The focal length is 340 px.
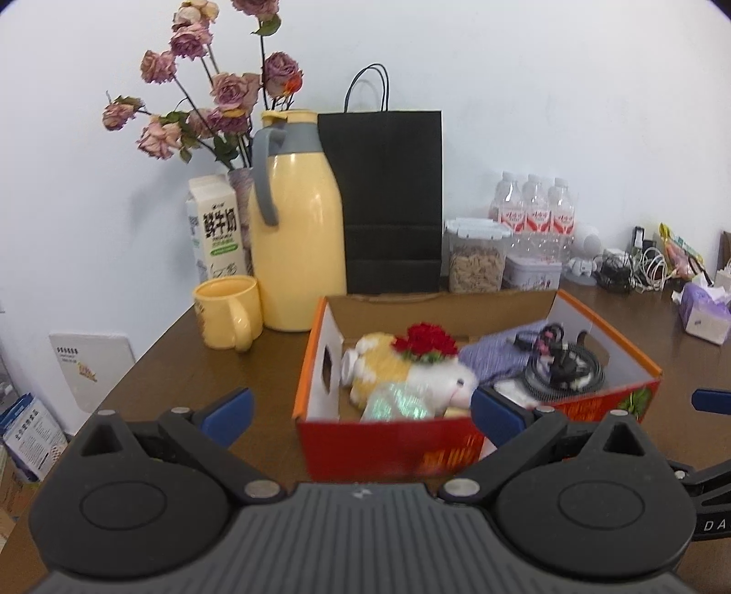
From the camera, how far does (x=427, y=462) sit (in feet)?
0.780

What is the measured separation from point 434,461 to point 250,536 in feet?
0.724

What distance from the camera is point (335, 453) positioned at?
0.759 ft

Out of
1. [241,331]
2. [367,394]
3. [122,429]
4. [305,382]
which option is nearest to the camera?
[122,429]

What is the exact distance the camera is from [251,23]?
51.6cm

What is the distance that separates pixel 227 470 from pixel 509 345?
0.322 meters

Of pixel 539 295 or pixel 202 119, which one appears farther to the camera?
pixel 202 119

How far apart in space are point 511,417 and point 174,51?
0.560 m

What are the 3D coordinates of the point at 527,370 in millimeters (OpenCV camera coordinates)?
(154, 61, 291)

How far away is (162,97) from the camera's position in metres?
0.576

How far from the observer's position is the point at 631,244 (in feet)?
2.226

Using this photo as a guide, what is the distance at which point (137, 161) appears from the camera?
63.4cm

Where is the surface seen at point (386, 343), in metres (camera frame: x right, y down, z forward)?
(0.023, 0.038, 0.341)

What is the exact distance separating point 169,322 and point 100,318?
10.65 inches

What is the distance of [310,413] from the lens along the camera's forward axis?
24.0cm

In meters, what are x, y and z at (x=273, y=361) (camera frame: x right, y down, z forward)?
(-0.115, 0.071, 0.423)

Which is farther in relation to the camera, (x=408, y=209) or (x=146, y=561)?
(x=408, y=209)

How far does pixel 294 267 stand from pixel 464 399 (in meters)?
0.286

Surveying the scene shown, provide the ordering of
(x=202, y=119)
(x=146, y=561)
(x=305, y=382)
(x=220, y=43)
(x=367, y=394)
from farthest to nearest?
(x=220, y=43)
(x=202, y=119)
(x=367, y=394)
(x=305, y=382)
(x=146, y=561)

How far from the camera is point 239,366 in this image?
1.350 feet

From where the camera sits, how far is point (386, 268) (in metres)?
0.611

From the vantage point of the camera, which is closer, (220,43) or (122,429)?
(122,429)

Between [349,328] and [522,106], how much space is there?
59.8cm
